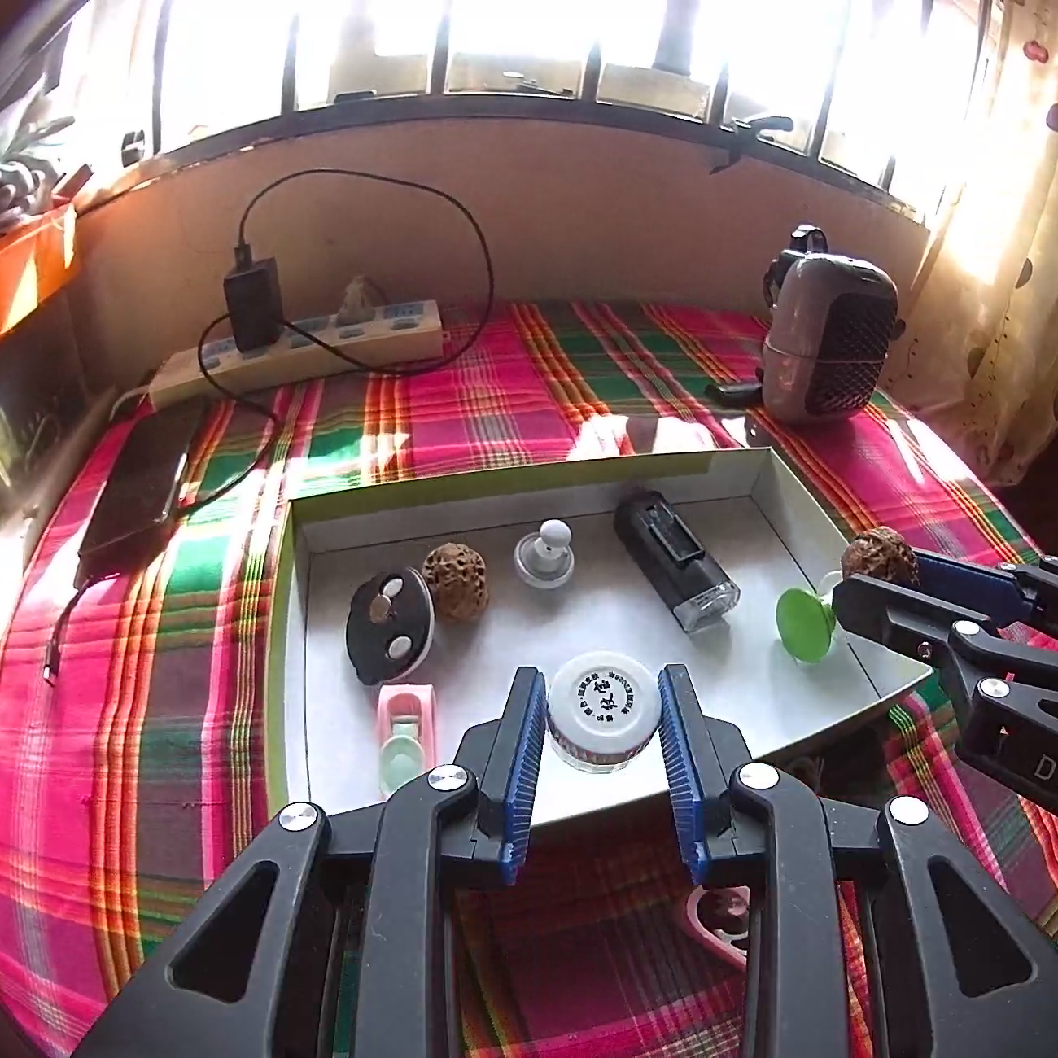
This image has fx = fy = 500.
Between the pink clip at x=408, y=733 and the green suction cup at x=805, y=623, the distance is 15.8 cm.
The width of the black flashlight at x=675, y=562 is 2.8 cm.
The segment joining the shallow cardboard tray at x=795, y=505 and the brown heater at x=832, y=338 has a length of 14.2 cm.
Measured from the camera, the closer of the small white-capped jar at x=601, y=706 and the power strip at x=315, y=351 is the small white-capped jar.
As the crow flies, the power strip at x=315, y=351 to the small white-capped jar at x=601, y=706 is 34.4 cm.
The real-world width of the white knob at x=547, y=554 is close to 2.5 cm.
The estimate for the length of the black flashlight at x=675, y=562 is 7.0 cm.
